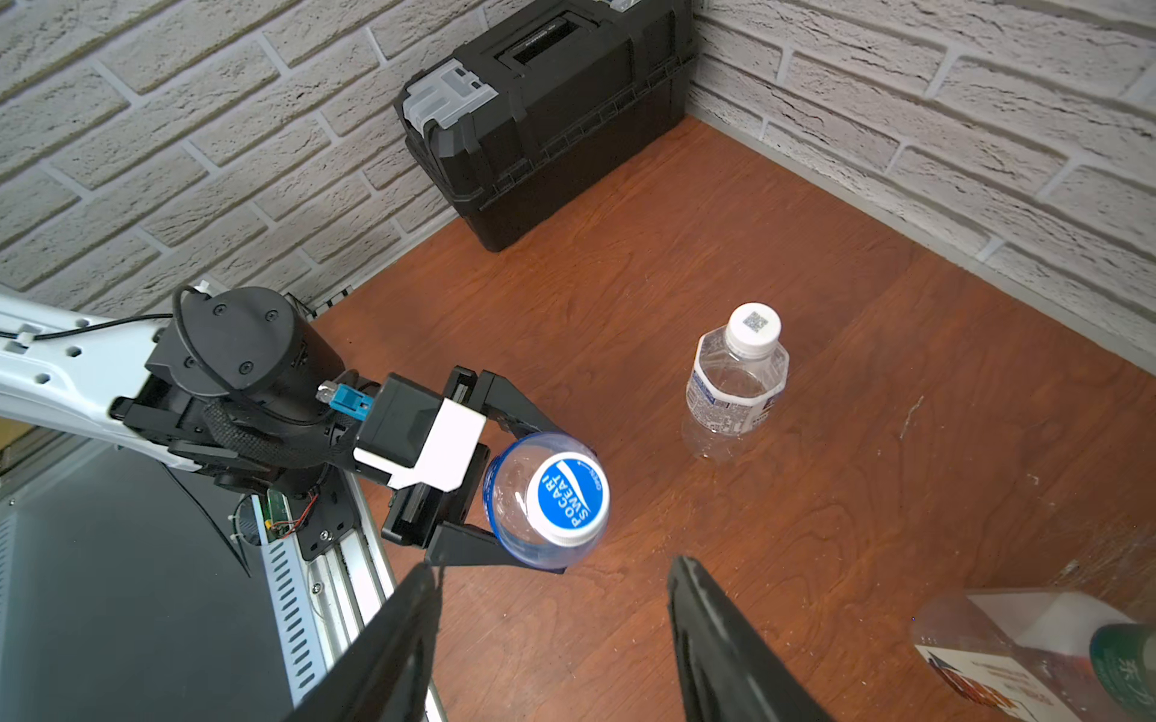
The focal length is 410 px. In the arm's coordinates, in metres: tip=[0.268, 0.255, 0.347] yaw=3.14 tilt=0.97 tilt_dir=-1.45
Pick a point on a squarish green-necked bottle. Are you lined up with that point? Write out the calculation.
Squarish green-necked bottle: at (1001, 656)
Going straight down, the gripper lands at: (623, 591)
Error right in the image ≈ 0.226 m
Error up in the image ≈ -0.031 m
Image right, in the arm's axes = (cos(yaw), sin(yaw)) = (cos(3.14), sin(3.14)) = (-1.000, 0.002)
Image up, in the arm's axes = (-sin(yaw), cos(yaw)) = (-0.002, -1.000)
Move = error right × image right + error up × image up = 0.226 × (-1.000, 0.002) + (-0.031) × (-0.002, -1.000) = (-0.226, 0.031) m
New position = tip + move = (0.268, 0.255) + (-0.226, 0.031) = (0.042, 0.286) m
Length of the move = √((-0.226)² + 0.031²) = 0.228 m
Lined up (within 0.02 m)? 0.228 ≥ 0.02, so no
